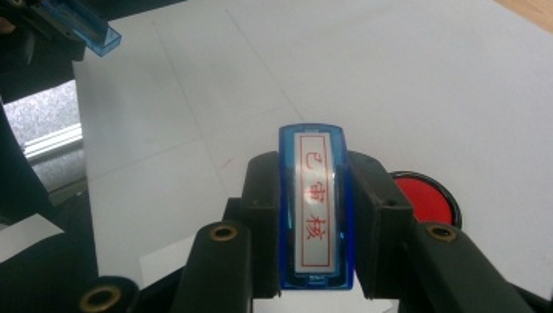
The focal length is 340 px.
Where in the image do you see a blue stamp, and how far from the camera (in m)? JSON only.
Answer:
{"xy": [315, 208], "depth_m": 0.090}

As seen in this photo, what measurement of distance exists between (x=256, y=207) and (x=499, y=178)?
262mm

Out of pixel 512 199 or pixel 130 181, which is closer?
pixel 512 199

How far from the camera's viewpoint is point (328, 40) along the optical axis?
0.387 meters

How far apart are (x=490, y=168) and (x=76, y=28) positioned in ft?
1.120

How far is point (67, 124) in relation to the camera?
1309 millimetres

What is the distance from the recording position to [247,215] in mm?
77

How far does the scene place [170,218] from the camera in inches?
10.55

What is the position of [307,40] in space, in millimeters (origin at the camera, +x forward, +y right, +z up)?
(390, 36, 134)

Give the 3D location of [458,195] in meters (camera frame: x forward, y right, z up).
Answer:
(0.258, 0.142, -0.030)

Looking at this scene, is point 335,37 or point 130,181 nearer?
point 130,181

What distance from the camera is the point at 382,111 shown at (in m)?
0.317

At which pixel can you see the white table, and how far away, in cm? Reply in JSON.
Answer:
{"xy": [456, 76], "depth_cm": 33.6}

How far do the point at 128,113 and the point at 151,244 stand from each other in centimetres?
15.2

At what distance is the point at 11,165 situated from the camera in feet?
1.353

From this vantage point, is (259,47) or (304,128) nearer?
(304,128)

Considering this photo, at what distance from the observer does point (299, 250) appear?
8.8 cm

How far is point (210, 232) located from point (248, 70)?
31.7cm

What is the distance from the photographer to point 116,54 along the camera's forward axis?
404 mm
